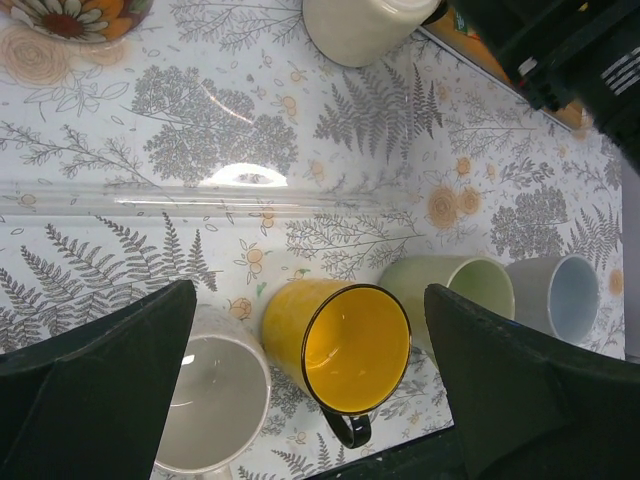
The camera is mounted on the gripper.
Q1. What's the distance to point 439,89 from the camera position (cm)? Leave out the unit.
A1. 41.1

Q2. how far away is point 268,299 from the camera in this shot
Use cm. Leave out the unit.
A2. 32.3

Q3. How far would I have to move to get from point 41,448 to point 297,256 in a straight line (cm)? Leave out the unit.
A3. 27.1

